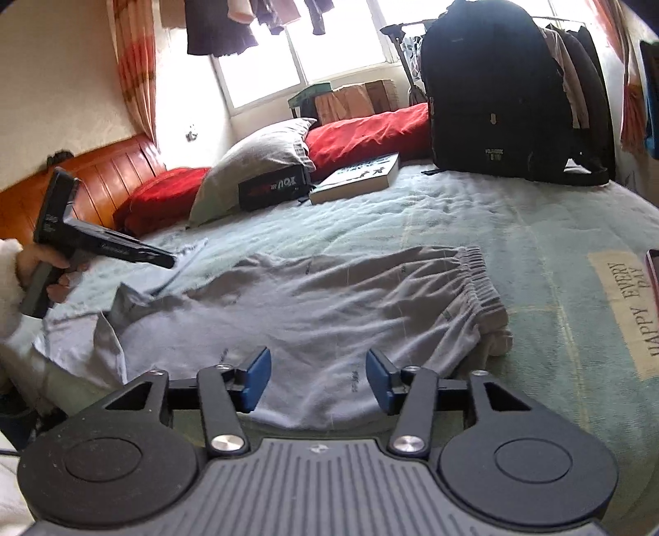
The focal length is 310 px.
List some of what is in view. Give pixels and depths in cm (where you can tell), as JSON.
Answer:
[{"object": "phone", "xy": [653, 280]}, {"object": "black backpack", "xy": [502, 95], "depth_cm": 44.1}, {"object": "crumpled leg hem", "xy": [120, 305], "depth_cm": 36.6}, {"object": "green bedspread", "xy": [473, 215], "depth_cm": 37.1}, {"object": "black pouch", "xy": [271, 190], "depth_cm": 78.4}, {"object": "book", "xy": [358, 177], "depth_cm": 66.7}]

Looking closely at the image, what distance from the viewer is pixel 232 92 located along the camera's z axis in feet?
8.095

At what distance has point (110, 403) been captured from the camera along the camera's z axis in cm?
6.5

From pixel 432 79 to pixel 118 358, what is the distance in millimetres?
791

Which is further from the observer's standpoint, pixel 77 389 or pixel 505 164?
pixel 505 164

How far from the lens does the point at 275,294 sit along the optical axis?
1.042 feet

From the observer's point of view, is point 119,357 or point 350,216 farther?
point 350,216

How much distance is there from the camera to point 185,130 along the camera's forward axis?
6.768ft

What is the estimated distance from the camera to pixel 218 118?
2.431 meters

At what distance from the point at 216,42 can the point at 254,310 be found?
218.2 centimetres

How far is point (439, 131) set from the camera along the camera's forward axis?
611 millimetres

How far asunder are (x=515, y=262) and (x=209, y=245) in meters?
0.570

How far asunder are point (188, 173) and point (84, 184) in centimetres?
61.4

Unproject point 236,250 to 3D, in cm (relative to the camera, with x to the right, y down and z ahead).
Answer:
(-14.3, -5.8, 51.1)

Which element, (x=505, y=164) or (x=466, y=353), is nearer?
(x=466, y=353)

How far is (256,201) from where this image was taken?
799mm

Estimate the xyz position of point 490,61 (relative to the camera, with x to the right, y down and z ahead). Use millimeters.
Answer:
(339, -442, 420)

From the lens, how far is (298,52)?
2.116 m
